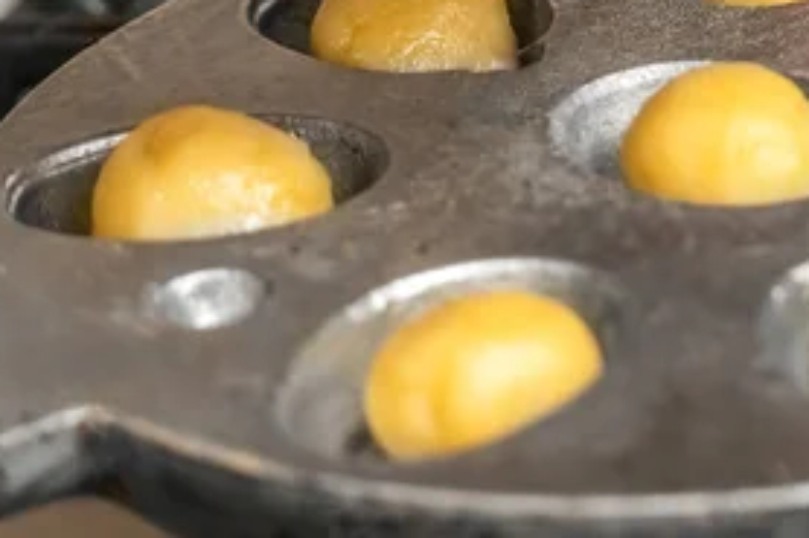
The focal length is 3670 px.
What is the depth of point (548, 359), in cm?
38.0
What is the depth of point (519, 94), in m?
0.430
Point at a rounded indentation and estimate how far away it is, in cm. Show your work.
Pixel: (82, 164)
Edge pixels: (7, 193), (385, 146)
Size in the image = √((385 - 7)² + (193 - 146)²) = 381 px
True size ≈ 4.4 cm
Depth = focal length · true size / size in the image = 3670 · 4.4 / 381 = 42.4 cm
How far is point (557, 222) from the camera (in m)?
0.402
